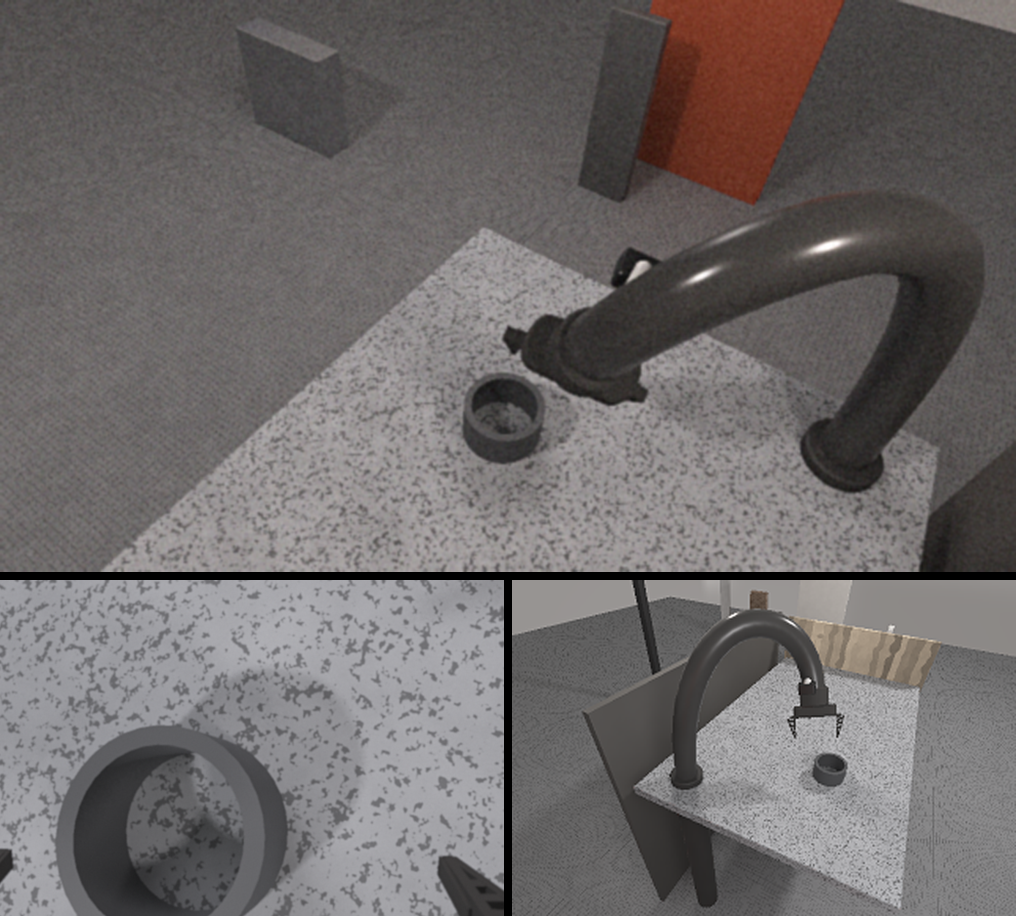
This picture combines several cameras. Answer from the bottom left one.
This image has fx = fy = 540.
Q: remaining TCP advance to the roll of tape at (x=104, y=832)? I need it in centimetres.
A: 11.1 centimetres
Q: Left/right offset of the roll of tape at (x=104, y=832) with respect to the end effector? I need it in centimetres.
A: 6.8 centimetres left
